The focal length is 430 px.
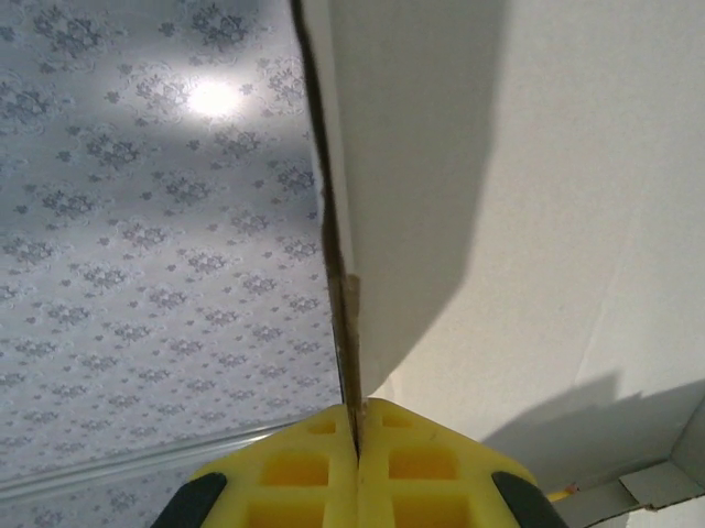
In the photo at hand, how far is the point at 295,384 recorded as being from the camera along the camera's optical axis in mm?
848

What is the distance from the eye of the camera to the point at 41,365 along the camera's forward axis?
63.9 cm

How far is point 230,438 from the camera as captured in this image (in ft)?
2.952

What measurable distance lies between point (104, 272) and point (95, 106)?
0.740 ft

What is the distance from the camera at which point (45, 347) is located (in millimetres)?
615

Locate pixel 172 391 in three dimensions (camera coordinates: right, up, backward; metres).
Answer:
(-0.323, -0.225, -0.760)

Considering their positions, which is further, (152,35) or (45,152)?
(45,152)

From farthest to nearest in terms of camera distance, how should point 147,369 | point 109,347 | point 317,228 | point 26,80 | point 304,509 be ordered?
point 147,369
point 109,347
point 317,228
point 26,80
point 304,509

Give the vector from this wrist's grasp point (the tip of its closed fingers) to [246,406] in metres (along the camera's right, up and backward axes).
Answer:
(-0.216, -0.248, -0.763)

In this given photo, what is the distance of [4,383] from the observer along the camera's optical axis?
2.111 feet

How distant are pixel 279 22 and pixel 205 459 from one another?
0.829 metres

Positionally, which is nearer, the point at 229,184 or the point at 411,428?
the point at 411,428

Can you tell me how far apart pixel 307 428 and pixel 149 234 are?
52.2 cm

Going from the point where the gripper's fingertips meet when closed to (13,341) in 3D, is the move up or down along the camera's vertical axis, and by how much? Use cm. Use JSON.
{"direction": "down", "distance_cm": 7.2}

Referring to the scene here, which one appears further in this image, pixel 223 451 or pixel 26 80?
pixel 223 451

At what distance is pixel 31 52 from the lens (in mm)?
378

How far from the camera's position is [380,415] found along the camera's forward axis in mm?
85

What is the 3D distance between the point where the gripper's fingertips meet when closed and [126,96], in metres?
0.447

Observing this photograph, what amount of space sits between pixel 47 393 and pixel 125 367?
0.421ft

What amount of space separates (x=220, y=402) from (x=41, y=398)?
28.8 cm

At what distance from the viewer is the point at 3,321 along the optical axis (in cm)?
56.7

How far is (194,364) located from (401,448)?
72.5 cm

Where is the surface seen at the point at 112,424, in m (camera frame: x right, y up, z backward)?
(-0.443, -0.294, -0.783)

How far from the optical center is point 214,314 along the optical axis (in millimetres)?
657

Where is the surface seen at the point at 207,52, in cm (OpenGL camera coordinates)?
(-14.2, 20.6, -41.3)

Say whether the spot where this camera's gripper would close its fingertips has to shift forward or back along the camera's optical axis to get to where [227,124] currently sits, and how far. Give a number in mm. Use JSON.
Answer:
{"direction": "forward", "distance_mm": 372}

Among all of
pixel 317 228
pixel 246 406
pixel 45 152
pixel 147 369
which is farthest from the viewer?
pixel 246 406
